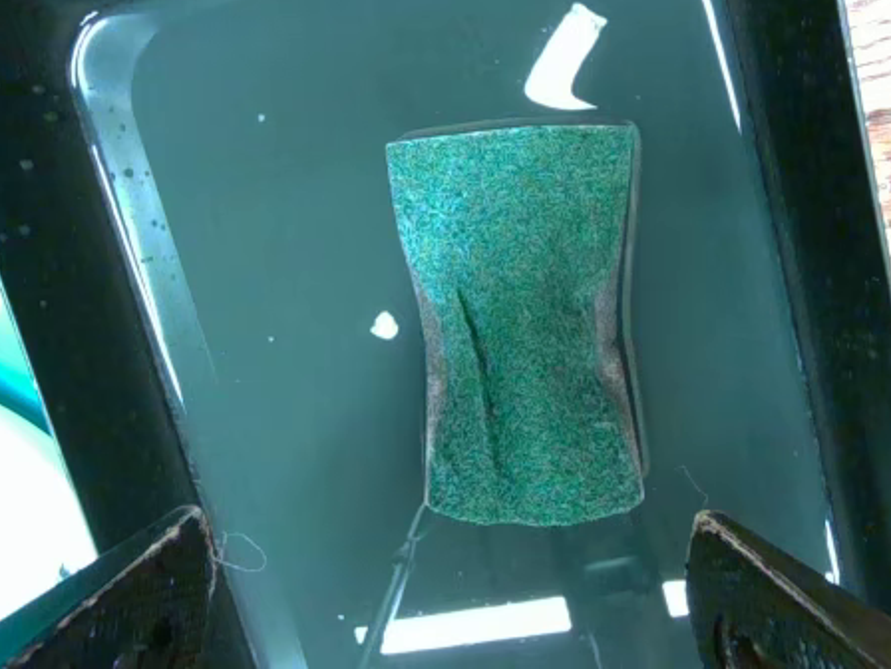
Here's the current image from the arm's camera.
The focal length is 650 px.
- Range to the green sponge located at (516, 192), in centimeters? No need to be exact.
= 14
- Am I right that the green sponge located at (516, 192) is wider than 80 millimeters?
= Nope
